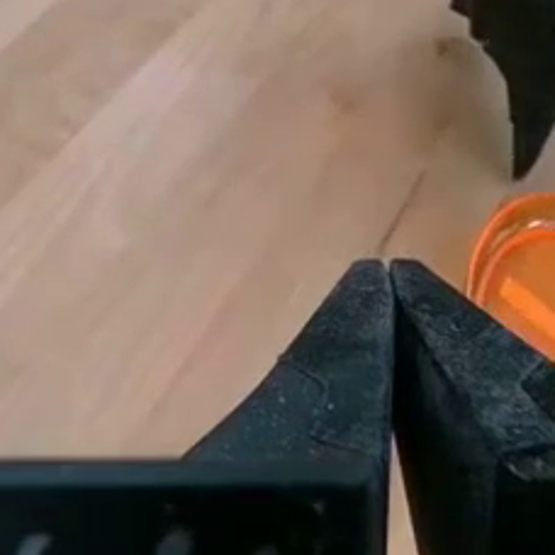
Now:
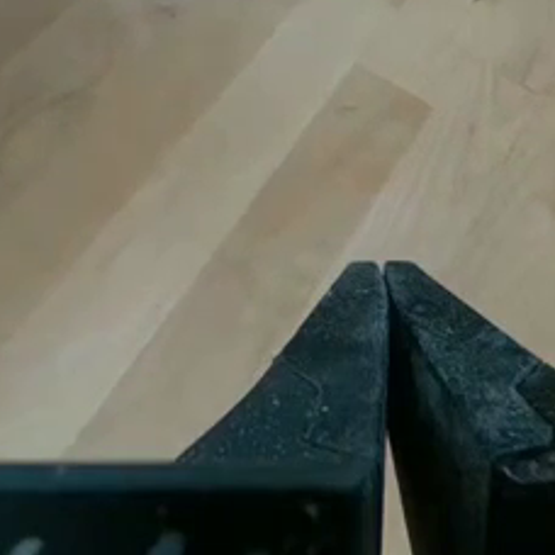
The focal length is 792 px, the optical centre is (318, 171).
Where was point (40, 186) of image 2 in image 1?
out of view
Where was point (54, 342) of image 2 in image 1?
out of view
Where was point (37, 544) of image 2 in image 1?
on the gripper
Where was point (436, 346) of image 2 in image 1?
on the gripper
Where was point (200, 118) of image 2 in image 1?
out of view
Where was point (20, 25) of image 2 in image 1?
out of view
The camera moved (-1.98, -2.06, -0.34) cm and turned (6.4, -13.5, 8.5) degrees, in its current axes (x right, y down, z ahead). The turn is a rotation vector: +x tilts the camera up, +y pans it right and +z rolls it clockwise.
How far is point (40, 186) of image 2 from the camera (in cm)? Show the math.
In image 1: out of view, so can't triangulate
Estimated depth ~ 35.5 cm
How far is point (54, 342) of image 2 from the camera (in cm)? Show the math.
In image 1: out of view, so can't triangulate
Estimated depth ~ 31.9 cm
